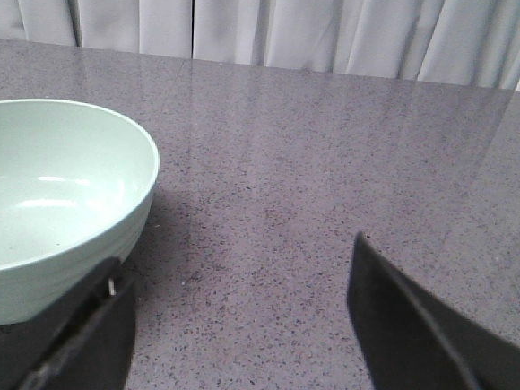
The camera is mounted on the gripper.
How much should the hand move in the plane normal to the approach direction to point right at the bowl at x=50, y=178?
It's 167 mm left and 81 mm down.
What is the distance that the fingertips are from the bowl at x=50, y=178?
The gap is 328 mm.
